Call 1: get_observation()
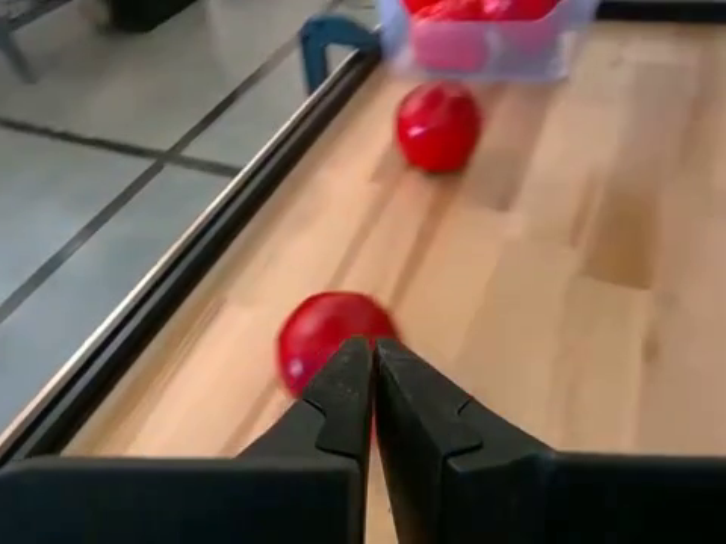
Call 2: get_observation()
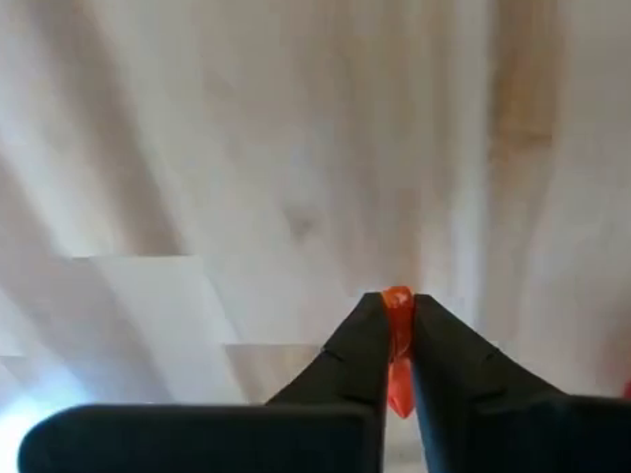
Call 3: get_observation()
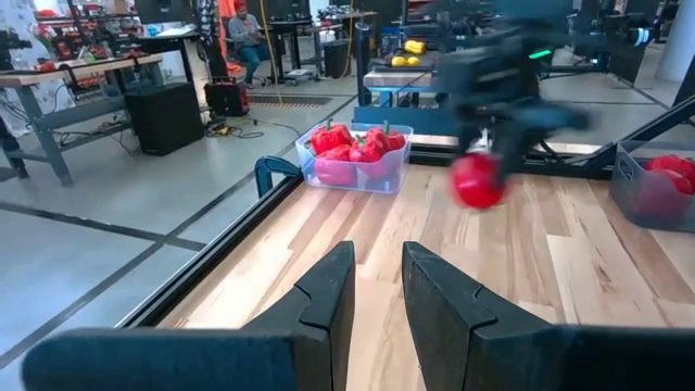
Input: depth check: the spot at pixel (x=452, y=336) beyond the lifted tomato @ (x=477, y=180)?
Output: No.
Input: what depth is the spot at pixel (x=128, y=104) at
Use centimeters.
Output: Close to 319.1 cm.
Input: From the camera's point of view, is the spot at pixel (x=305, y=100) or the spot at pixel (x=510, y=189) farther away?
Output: Probably the spot at pixel (x=305, y=100).
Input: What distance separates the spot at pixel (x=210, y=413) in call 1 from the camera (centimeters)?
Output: Looks like 27.3 cm.
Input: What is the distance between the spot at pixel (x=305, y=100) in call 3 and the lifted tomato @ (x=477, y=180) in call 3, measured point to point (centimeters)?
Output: Somewhere around 475.1 cm.
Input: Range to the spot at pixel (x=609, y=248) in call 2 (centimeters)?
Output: Maybe 10.6 cm.
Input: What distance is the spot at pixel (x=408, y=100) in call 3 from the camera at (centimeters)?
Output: 170.8 cm from the camera.
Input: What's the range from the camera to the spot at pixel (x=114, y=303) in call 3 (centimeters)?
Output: About 160.9 cm from the camera.
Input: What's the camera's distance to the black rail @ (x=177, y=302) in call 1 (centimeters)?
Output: Its depth is about 32.7 cm.
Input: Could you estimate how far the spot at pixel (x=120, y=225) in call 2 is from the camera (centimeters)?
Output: About 13.6 cm.
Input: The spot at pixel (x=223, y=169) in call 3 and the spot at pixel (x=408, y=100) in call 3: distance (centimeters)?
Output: I'd say 181.4 cm.
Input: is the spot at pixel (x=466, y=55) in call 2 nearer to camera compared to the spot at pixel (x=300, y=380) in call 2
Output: No.
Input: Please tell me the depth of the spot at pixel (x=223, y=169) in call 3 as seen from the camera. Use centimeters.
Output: Somewhere near 291.2 cm.
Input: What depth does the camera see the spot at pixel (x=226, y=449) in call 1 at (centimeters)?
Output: I'd estimate 25.8 cm.
